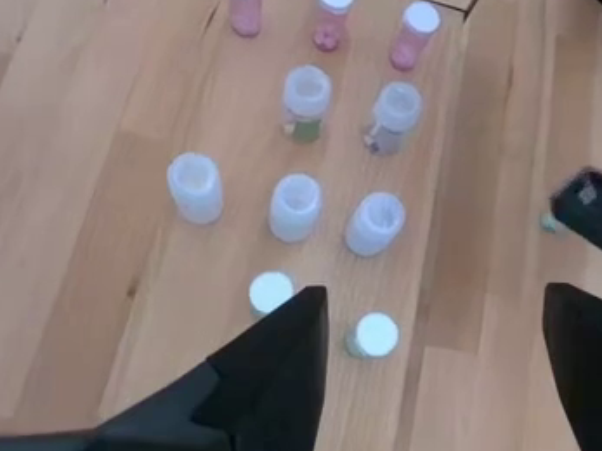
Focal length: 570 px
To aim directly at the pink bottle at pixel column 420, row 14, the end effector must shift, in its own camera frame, up.
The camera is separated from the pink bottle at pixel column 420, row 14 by 43.1 centimetres.
